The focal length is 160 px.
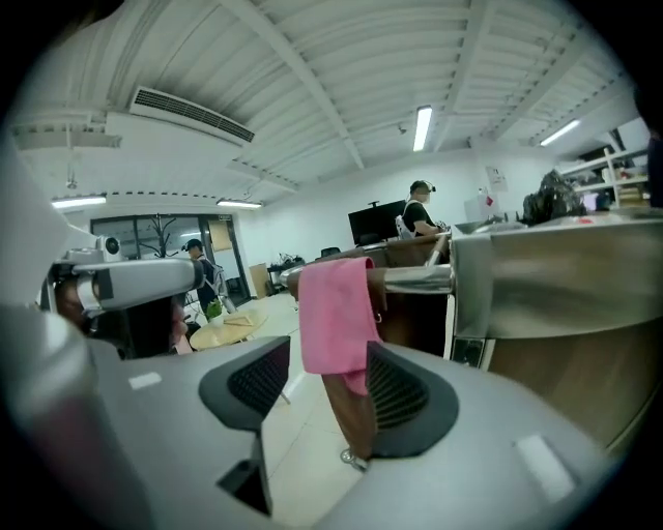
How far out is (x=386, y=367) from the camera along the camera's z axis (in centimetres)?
6.8

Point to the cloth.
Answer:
(334, 315)

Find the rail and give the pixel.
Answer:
(414,277)
